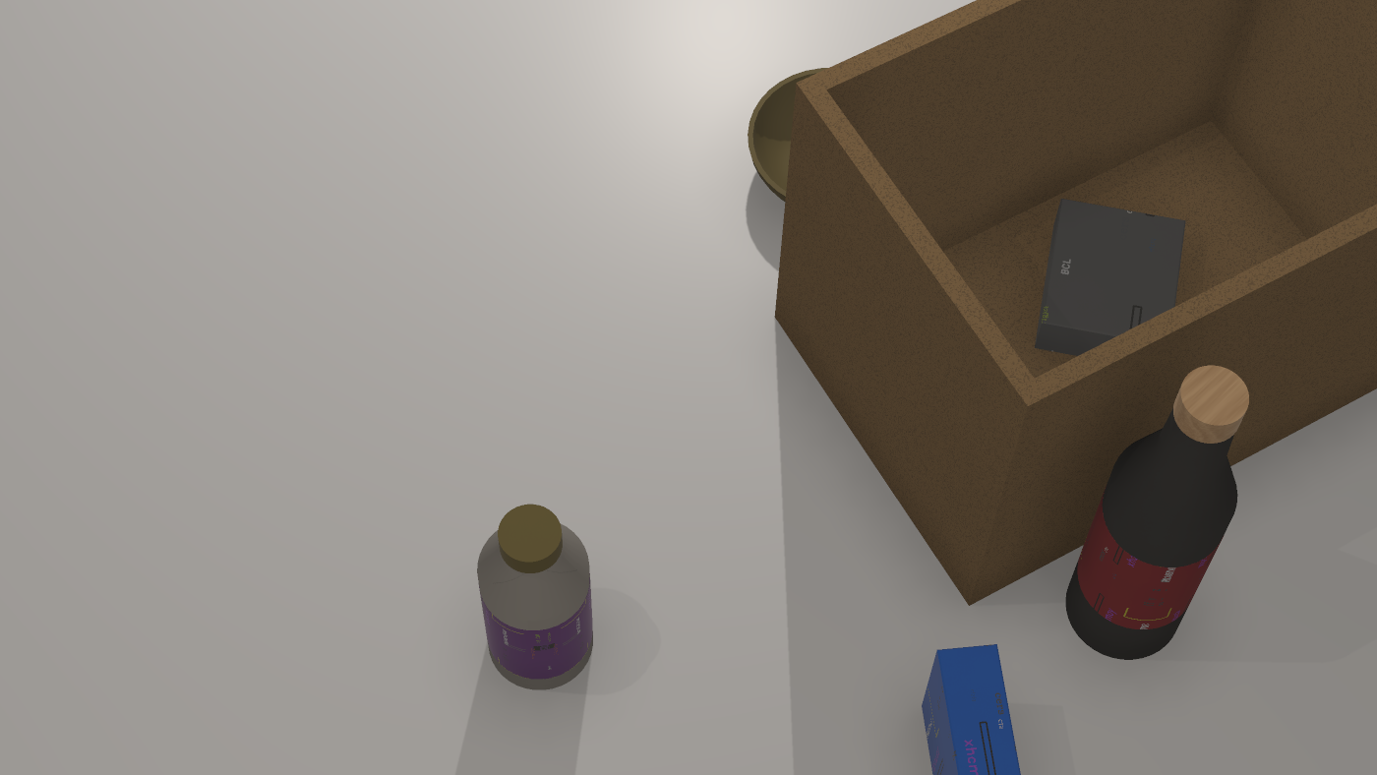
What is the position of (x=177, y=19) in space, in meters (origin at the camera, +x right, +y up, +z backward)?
(-0.304, 0.219, -1.421)

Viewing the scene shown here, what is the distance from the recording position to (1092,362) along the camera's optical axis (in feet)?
3.490

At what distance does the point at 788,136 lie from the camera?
1378 millimetres

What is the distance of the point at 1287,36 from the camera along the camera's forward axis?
1281 millimetres

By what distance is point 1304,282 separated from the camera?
43.70 inches

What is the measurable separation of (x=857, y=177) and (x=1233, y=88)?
338 millimetres

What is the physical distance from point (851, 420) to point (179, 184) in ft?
1.343

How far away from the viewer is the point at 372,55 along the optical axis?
1410 millimetres

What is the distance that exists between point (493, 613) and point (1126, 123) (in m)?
0.464

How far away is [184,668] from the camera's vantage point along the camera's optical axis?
4.010 feet

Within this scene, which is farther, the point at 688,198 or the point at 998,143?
the point at 688,198

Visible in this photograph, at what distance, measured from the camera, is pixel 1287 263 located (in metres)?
1.090

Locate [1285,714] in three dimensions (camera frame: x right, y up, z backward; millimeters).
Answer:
(305, -167, -1219)

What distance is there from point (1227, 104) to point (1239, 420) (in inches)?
14.88

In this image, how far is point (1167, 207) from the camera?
136.3 cm

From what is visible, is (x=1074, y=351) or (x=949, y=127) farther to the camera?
(x=1074, y=351)

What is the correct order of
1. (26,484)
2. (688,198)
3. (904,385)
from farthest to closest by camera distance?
1. (688,198)
2. (26,484)
3. (904,385)
